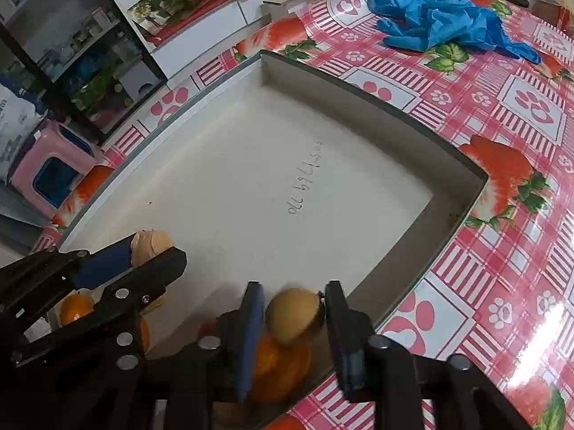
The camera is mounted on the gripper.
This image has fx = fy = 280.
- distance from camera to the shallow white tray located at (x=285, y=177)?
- 18.8 cm
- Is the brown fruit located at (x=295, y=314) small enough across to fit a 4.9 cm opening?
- yes
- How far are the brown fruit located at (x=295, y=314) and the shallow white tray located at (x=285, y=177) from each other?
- 11.0 cm
